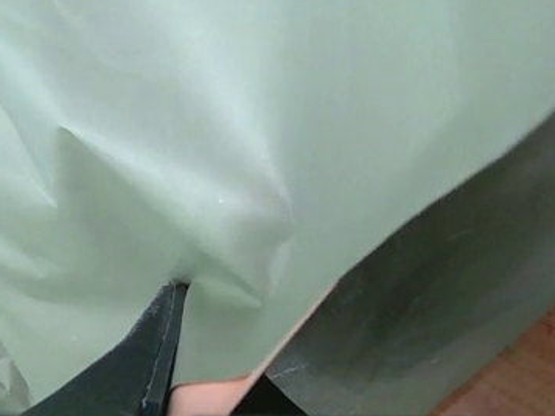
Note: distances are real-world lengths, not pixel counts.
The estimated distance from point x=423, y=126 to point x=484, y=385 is 6.0 cm.
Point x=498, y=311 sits 13.9 cm from the camera.
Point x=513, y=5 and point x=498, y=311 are 5.9 cm apart.
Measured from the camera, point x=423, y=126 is 13.3 cm away.
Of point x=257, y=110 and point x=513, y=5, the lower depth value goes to point x=513, y=5.
